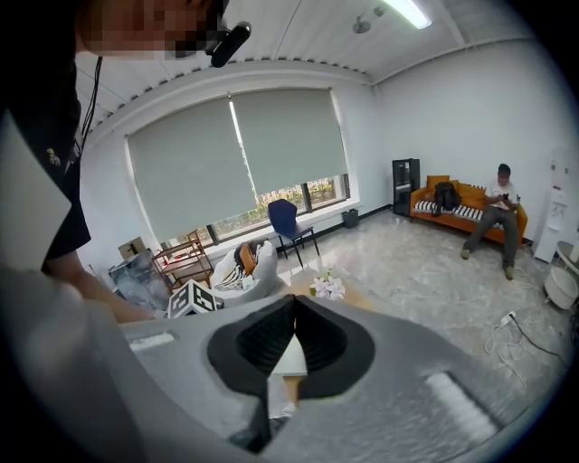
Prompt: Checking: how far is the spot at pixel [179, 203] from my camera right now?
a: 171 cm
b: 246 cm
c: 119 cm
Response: a

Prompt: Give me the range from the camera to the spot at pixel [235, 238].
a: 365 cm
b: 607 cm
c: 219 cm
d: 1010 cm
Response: c

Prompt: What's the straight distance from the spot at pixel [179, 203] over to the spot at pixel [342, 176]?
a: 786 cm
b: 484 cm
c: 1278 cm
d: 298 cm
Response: d

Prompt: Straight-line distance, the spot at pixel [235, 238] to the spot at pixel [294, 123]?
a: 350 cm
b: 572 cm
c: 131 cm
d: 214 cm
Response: d

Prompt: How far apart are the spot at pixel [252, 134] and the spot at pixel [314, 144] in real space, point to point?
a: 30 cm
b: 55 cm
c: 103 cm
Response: c

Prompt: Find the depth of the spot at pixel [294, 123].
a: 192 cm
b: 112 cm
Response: a

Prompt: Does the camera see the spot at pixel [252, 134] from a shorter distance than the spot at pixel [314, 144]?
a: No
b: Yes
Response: b

